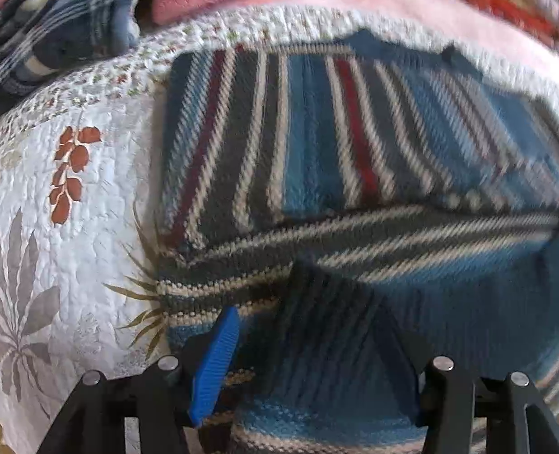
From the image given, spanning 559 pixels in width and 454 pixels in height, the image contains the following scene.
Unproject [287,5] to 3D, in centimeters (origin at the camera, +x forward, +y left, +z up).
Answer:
(27.3, -0.1, 28.8)

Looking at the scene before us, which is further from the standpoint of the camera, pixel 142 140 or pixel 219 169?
pixel 142 140

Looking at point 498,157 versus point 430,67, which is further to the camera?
point 430,67

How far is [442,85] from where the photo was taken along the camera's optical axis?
0.202 m

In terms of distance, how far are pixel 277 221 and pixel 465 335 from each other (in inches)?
5.60

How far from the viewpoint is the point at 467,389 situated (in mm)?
52

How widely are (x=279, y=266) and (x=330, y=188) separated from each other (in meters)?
0.054

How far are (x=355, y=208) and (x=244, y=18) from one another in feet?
0.860

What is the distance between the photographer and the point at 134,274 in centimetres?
16.3

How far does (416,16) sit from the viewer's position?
0.307 meters

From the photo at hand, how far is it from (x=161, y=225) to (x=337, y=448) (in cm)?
15.9

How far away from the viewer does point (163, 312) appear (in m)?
0.146

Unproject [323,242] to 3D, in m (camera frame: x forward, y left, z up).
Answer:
(0.166, -0.027, -0.009)

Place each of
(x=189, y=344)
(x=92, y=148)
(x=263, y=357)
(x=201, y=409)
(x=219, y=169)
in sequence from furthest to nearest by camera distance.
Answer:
1. (x=92, y=148)
2. (x=219, y=169)
3. (x=263, y=357)
4. (x=189, y=344)
5. (x=201, y=409)

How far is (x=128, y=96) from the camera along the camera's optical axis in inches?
8.21

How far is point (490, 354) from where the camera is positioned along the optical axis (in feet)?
0.427

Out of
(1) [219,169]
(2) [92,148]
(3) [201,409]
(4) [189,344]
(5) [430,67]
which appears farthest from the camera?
(5) [430,67]

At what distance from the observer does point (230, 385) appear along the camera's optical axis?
0.134 meters

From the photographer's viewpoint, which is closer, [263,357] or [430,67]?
[263,357]

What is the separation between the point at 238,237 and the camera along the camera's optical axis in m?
0.163

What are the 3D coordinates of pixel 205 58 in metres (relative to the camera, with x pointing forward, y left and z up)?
(0.193, 0.064, 0.139)

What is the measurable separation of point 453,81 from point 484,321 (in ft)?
0.733

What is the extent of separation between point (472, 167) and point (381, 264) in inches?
4.26
